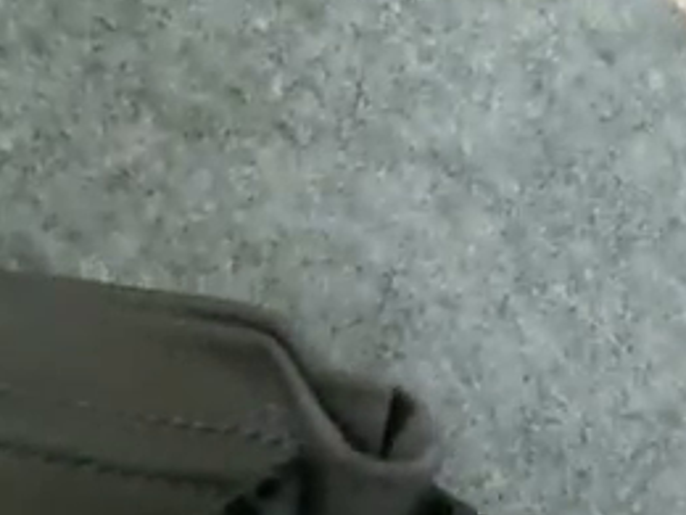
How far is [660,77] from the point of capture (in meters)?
0.243

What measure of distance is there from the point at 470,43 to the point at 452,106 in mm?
16

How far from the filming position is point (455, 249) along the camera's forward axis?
206mm

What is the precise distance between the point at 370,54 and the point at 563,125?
1.59 inches

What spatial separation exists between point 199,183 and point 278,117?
0.020 meters

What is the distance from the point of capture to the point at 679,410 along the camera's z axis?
0.697ft

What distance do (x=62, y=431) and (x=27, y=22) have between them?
6.7 cm

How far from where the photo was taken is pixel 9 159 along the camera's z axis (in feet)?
0.589

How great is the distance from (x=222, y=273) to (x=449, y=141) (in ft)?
0.173

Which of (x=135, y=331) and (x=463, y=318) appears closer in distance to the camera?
(x=135, y=331)

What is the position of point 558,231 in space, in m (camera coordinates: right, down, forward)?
(0.039, -0.005, 0.217)

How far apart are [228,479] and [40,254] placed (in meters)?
0.044

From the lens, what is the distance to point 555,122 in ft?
0.744

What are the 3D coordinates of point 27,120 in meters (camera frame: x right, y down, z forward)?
(-0.047, -0.020, 0.183)

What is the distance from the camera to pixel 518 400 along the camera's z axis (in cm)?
20.0

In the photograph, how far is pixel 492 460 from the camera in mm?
193

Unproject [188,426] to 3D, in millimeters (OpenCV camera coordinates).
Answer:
(-21, 23, 163)

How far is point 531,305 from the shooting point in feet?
0.685

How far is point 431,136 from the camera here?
0.214 metres
